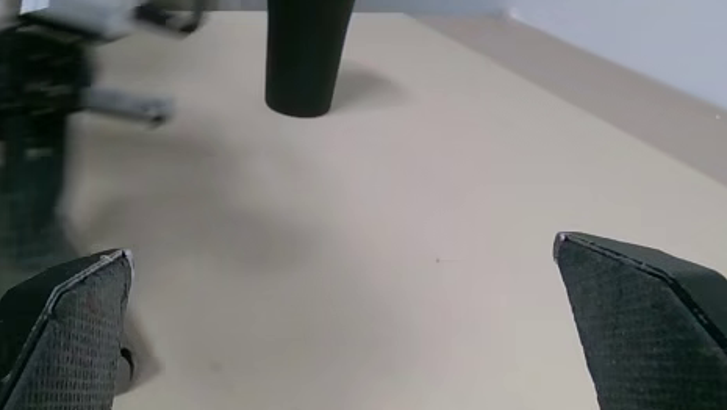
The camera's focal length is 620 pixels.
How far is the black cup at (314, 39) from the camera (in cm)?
50.6
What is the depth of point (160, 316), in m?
0.306
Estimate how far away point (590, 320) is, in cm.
9.1
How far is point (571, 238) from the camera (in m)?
0.098
